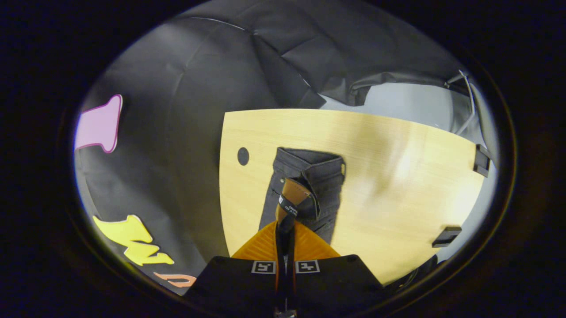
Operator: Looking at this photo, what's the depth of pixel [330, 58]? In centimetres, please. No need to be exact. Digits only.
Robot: 48
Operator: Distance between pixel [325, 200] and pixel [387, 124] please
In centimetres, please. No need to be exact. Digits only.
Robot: 19
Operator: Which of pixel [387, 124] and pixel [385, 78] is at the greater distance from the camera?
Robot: pixel [385, 78]
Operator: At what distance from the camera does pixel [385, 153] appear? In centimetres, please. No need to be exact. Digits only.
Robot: 19
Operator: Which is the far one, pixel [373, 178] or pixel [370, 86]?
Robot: pixel [370, 86]
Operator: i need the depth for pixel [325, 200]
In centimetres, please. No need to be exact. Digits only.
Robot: 23
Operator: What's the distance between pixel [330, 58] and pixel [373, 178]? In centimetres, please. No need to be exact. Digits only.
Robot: 65
